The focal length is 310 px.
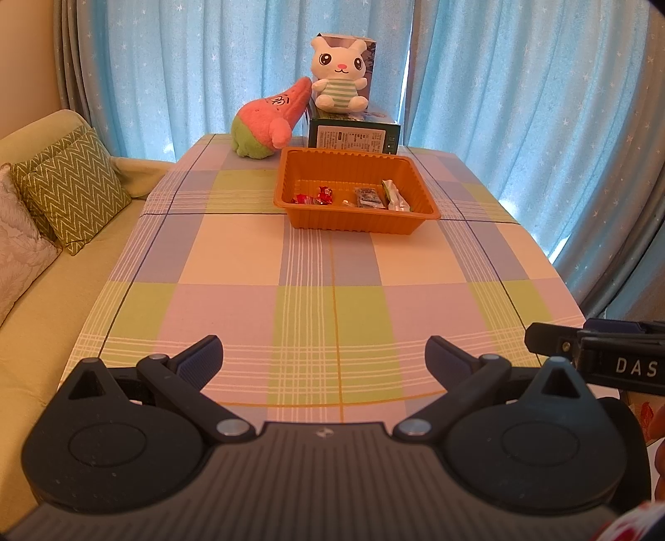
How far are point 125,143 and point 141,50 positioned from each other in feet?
1.504

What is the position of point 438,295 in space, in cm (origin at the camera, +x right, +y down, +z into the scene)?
(16.8, 4.8, 43.6)

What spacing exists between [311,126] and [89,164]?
35.61 inches

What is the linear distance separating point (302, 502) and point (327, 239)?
0.475m

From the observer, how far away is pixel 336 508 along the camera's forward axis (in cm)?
3.7

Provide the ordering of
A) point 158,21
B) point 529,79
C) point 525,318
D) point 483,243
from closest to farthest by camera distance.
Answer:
point 525,318, point 483,243, point 529,79, point 158,21

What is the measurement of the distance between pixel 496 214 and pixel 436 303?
0.354m

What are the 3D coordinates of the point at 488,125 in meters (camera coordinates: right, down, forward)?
(0.541, -0.453, 0.847)

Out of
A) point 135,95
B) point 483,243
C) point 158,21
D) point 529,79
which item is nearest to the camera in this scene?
point 483,243

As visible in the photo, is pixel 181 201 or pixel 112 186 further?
pixel 112 186

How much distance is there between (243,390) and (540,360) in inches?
15.65

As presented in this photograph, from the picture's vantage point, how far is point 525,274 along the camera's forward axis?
0.486 metres

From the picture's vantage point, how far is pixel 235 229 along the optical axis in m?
0.506

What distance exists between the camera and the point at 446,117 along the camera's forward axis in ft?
2.887

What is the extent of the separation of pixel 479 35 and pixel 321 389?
3.280 ft

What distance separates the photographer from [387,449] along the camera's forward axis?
0.172ft

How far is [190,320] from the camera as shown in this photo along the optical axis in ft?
1.191

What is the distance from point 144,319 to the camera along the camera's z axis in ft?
1.156

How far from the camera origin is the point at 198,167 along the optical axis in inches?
26.05

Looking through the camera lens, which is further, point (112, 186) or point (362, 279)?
point (112, 186)

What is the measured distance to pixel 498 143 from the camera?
865 millimetres

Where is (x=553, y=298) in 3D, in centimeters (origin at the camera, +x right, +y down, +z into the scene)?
(41.1, 6.3, 44.4)

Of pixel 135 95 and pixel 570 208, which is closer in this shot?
pixel 570 208
